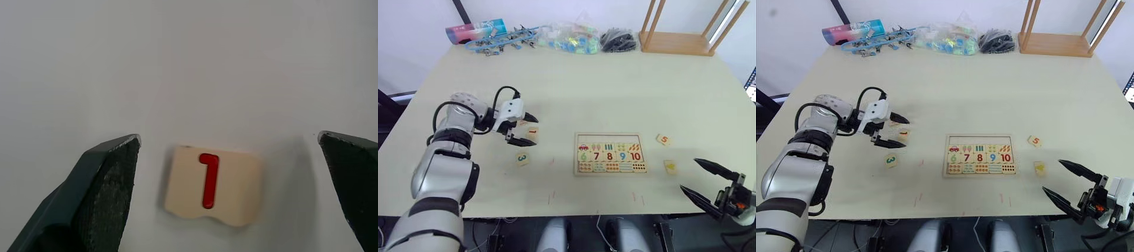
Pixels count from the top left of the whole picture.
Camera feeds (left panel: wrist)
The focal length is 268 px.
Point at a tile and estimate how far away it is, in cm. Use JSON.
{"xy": [212, 185], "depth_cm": 10.5}
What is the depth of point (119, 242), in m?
0.077
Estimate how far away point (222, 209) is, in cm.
10.2
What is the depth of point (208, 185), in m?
0.105
